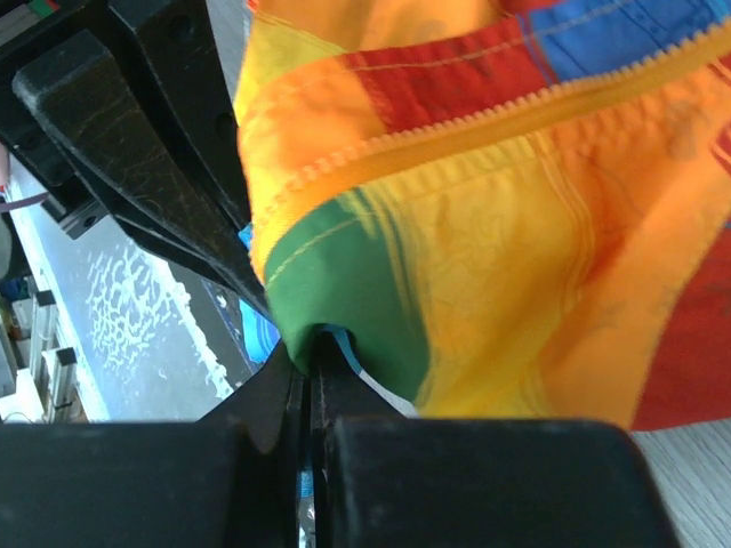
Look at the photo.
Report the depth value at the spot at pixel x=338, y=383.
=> About 98 mm.
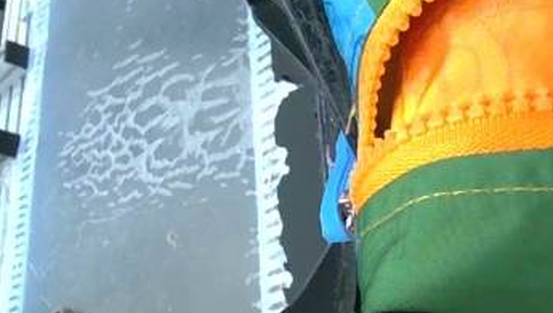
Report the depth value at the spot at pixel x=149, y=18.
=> About 674 mm.
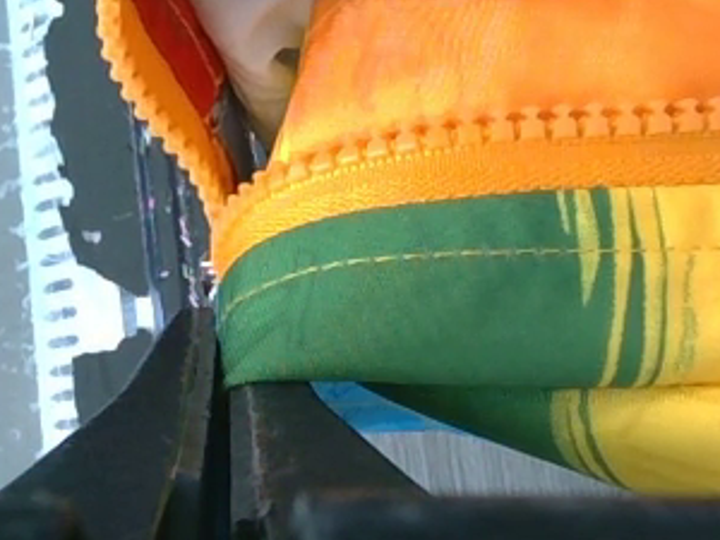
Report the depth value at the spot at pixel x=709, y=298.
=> About 112 mm.
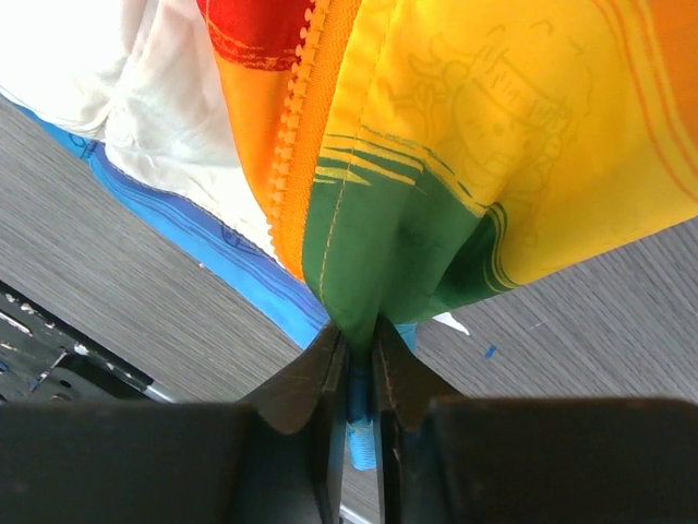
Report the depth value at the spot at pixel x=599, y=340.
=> About 164 mm.
